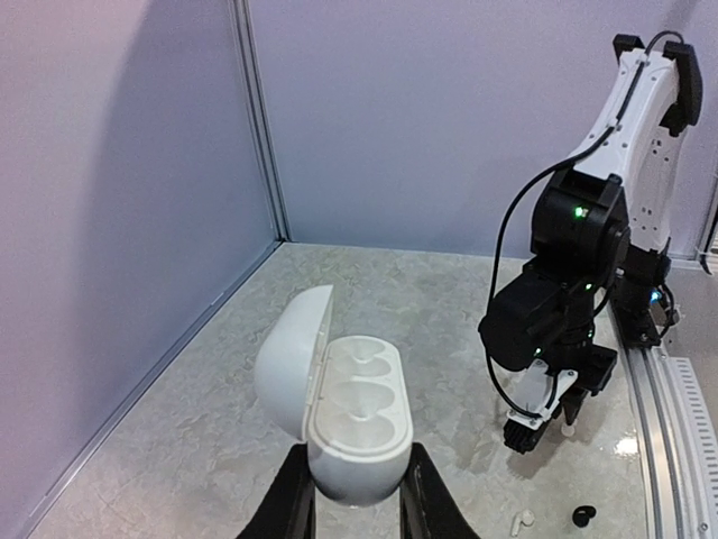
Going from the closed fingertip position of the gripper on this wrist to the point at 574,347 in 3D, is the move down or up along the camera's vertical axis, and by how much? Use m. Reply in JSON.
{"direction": "down", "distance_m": 0.028}

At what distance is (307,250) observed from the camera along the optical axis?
0.861 meters

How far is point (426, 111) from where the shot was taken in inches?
27.89

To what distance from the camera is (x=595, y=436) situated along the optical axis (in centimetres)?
37.2

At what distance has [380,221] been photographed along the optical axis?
873mm

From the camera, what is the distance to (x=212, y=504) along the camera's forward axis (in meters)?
0.361

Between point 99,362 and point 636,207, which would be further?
point 99,362

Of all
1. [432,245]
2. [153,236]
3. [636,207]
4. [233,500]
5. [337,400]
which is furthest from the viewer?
[432,245]

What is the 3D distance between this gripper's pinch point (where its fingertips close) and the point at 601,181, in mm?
297

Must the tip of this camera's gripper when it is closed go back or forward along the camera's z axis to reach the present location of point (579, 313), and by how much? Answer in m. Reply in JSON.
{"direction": "forward", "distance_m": 0.209}

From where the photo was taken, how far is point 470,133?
702 millimetres

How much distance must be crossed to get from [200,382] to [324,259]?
0.379 meters

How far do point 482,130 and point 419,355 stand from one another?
0.449 meters

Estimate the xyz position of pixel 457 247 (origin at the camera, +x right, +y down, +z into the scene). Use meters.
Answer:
(0.229, -0.038, 0.841)

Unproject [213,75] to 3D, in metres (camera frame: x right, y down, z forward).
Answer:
(-0.287, -0.380, 0.671)

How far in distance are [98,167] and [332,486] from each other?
572 mm

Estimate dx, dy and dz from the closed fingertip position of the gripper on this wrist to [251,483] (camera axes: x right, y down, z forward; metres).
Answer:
(-0.122, 0.204, 0.294)

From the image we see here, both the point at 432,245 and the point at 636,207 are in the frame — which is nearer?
the point at 636,207

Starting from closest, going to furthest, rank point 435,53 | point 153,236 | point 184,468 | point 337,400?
point 337,400, point 184,468, point 153,236, point 435,53

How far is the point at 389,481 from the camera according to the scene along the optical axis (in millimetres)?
73

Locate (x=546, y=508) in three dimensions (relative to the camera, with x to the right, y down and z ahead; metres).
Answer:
(0.203, 0.258, 0.313)

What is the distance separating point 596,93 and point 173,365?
900 mm

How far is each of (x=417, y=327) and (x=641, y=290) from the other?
379 millimetres

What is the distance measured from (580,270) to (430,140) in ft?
1.714

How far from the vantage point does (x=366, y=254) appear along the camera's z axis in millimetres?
817

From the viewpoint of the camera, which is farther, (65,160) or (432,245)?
(432,245)

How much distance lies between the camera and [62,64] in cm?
36.7
